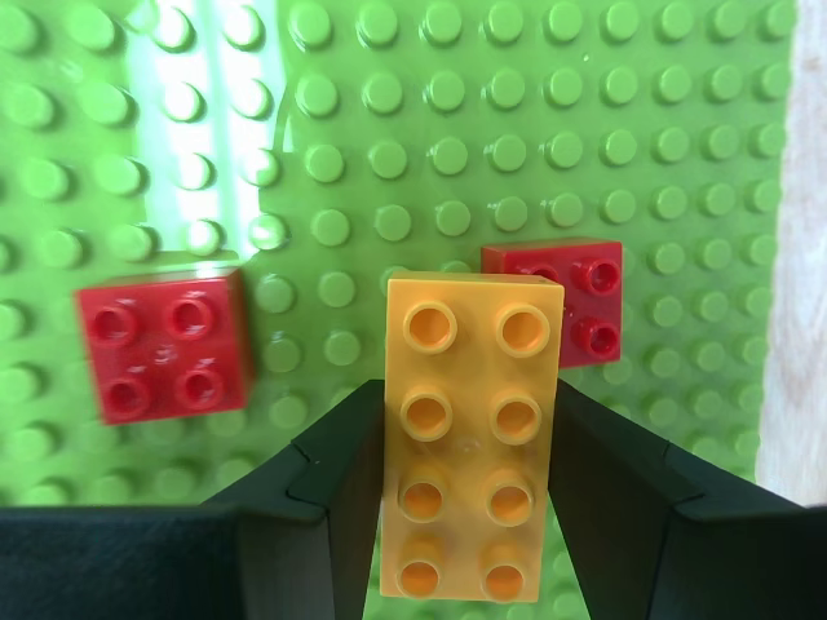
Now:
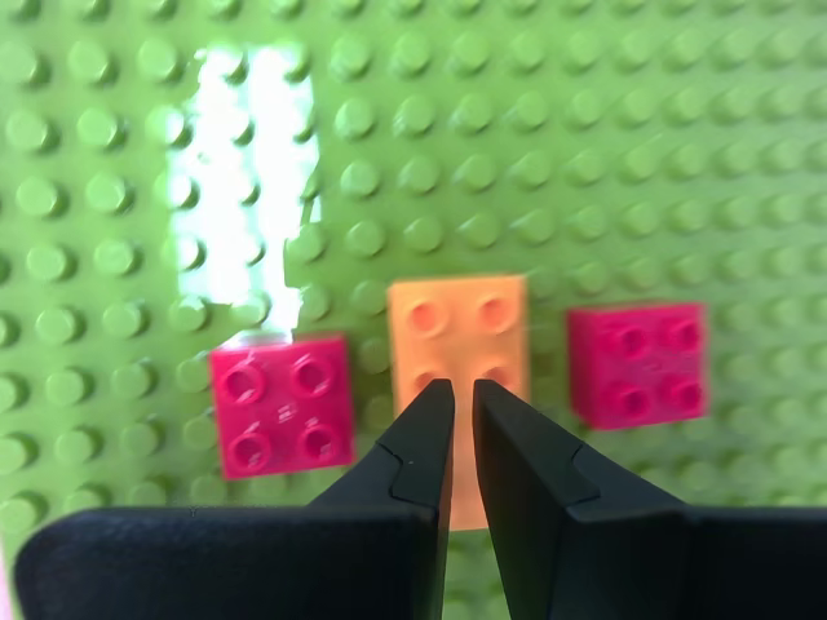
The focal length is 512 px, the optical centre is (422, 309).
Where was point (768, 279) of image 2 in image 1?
[698, 218]
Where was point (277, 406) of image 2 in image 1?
[152, 348]
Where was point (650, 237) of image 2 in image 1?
[575, 169]
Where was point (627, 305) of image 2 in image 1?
[544, 243]
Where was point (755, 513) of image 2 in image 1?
on the gripper
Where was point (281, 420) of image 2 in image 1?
[157, 363]
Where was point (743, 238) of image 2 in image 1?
[675, 173]
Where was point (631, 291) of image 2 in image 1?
[552, 228]
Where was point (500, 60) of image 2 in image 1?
out of view
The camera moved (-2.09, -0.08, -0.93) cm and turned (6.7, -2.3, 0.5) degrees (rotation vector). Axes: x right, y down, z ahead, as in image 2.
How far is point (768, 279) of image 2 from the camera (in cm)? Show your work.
Match in image 1: (698, 218)
Lens distortion: small
With the camera's turn undone = (698, 218) rotated by (-6.7, 2.3, -0.5) degrees = (720, 275)
Parallax in x = 720 - 768 = -48 px
Pixels from centre = 720 - 422 = 298 px
Depth = (focal length * move right - pixels from centre * move ahead) / parallax = (512 * (-2.09) - 298 * (-0.93)) / (-48) = (-1070.08 - (-277.14)) / (-48) = -792.94 / (-48) = 16.5 cm
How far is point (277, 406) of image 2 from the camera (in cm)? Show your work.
Match in image 1: (152, 348)
Lens distortion: small
With the camera's turn undone = (152, 348) rotated by (-6.7, 2.3, -0.5) degrees = (174, 410)
Parallax in x = 174 - 277 = -103 px
Pixels from centre = 174 - 422 = -248 px
Depth = (focal length * move right - pixels from centre * move ahead) / parallax = (512 * (-2.09) - (-248) * (-0.93)) / (-103) = (-1070.08 - 230.64) / (-103) = -1300.72 / (-103) = 12.6 cm
